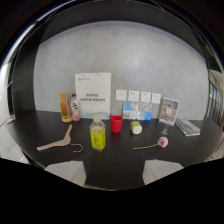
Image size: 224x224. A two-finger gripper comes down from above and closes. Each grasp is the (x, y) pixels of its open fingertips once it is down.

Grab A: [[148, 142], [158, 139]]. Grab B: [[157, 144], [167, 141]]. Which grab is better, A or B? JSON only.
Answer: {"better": "B", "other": "finger_hits_object"}

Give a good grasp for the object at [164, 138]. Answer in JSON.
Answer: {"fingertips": [[157, 139], [165, 147]]}

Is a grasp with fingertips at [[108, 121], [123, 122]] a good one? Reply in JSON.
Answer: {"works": true}

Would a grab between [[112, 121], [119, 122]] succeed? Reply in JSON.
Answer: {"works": false, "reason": "too_narrow"}

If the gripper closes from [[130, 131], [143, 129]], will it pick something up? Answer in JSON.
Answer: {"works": true}

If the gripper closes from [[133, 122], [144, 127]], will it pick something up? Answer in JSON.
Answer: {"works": false, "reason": "misses"}

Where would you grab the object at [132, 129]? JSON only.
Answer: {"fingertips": [[129, 126], [142, 130]]}

